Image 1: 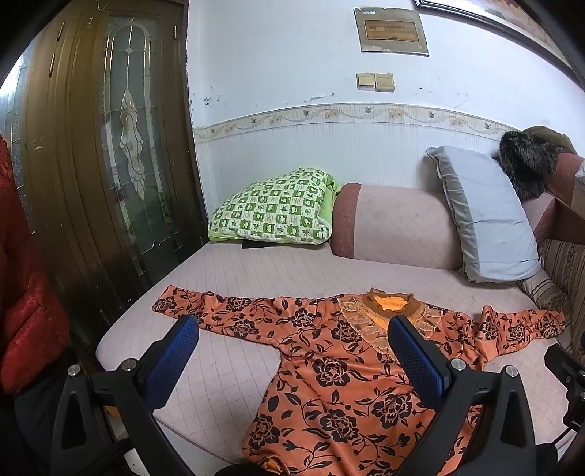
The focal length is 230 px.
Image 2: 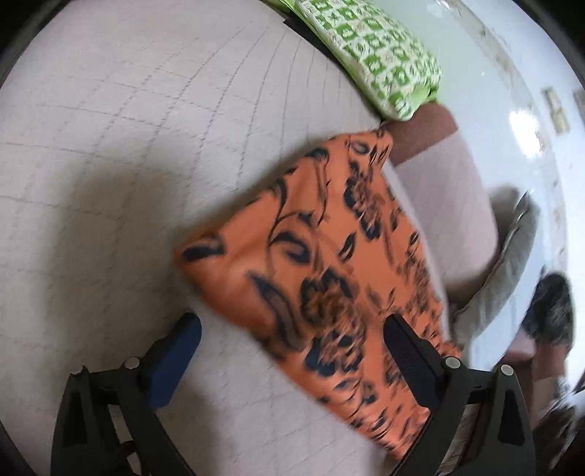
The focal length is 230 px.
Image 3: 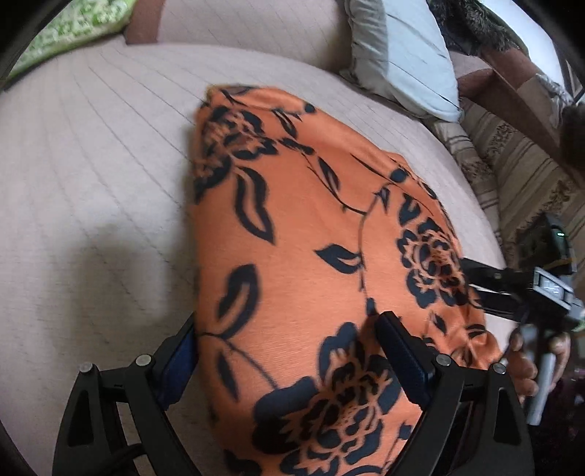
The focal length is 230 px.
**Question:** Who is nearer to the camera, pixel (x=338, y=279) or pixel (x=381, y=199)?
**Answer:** pixel (x=338, y=279)

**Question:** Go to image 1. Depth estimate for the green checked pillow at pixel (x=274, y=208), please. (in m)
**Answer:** 0.855

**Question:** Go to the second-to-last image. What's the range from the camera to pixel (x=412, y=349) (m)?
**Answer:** 0.077

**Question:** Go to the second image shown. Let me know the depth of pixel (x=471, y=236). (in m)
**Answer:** 0.478

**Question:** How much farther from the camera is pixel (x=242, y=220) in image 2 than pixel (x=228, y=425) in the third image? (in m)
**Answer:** 0.045

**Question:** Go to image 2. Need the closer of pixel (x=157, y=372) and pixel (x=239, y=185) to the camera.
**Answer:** pixel (x=157, y=372)

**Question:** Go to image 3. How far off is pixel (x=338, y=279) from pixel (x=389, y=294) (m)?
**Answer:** 0.040

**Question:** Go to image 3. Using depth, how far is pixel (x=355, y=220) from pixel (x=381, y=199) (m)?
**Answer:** 0.035

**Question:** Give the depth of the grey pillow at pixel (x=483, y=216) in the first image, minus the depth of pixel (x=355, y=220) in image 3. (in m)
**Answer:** 0.422

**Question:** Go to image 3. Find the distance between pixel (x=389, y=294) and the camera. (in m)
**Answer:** 0.116

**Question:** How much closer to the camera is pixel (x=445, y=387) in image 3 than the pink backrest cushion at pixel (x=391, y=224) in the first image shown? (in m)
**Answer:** 0.710

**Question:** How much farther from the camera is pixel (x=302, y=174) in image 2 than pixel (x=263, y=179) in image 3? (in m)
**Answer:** 0.060

